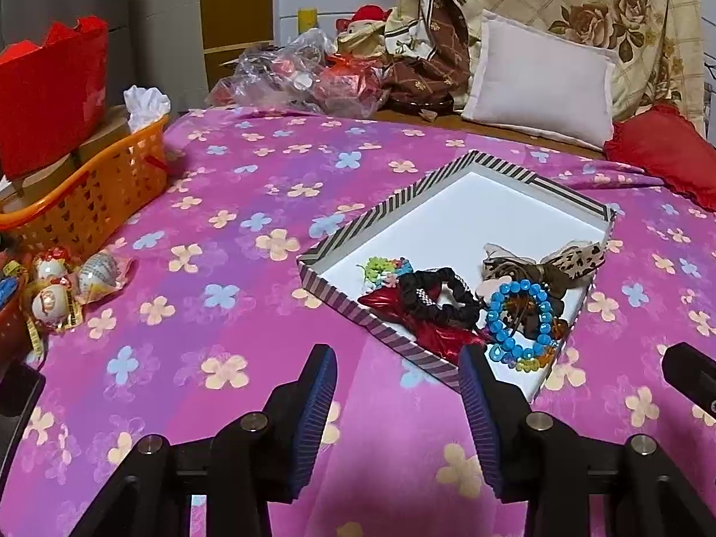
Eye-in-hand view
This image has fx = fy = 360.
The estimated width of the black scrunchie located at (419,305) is 0.068 m.
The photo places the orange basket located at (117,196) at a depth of 0.384 m.
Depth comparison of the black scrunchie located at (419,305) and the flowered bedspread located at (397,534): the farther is the black scrunchie.
